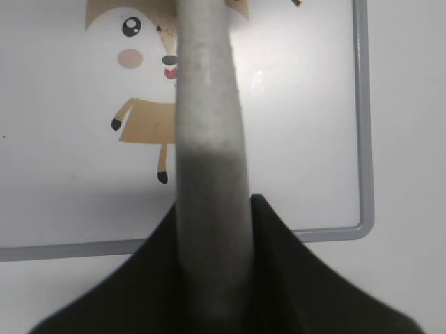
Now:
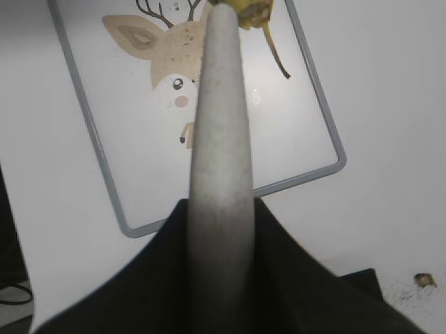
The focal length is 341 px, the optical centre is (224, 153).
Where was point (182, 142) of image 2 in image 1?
[116, 128]
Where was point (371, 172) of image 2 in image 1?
[405, 253]
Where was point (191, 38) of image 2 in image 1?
out of view
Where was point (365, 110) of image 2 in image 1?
[427, 153]
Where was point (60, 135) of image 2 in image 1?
out of view
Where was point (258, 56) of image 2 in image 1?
[279, 14]
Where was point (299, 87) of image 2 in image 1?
[333, 87]
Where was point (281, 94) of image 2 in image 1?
[300, 91]
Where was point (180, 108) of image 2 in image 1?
[127, 69]
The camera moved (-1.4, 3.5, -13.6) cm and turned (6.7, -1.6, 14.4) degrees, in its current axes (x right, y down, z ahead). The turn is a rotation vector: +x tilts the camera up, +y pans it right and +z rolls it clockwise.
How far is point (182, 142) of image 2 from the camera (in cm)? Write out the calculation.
In image 1: (116, 128)
Lens distortion: small
Without the rotation = (116, 128) rotated by (-6.7, 1.6, -14.4) degrees = (128, 194)
Parallax in x = 128 - 182 = -54 px
Pixels from centre = 128 - 224 = -96 px
Depth = (focal length * move right - pixels from centre * move ahead) / parallax = (341 * (-1.4) - (-96) * (-13.6)) / (-54) = (-477.4 - 1305.6) / (-54) = -1783 / (-54) = 33.0 cm
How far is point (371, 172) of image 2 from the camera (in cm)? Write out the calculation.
In image 1: (405, 253)
Lens distortion: small
Without the rotation = (405, 253) rotated by (-6.7, 1.6, -14.4) degrees = (449, 247)
Parallax in x = 449 - 371 = 78 px
Pixels from centre = 449 - 224 = 225 px
Depth = (focal length * move right - pixels from centre * move ahead) / parallax = (341 * (-1.4) - 225 * (-13.6)) / 78 = (-477.4 - (-3060)) / 78 = 2582.6 / 78 = 33.1 cm
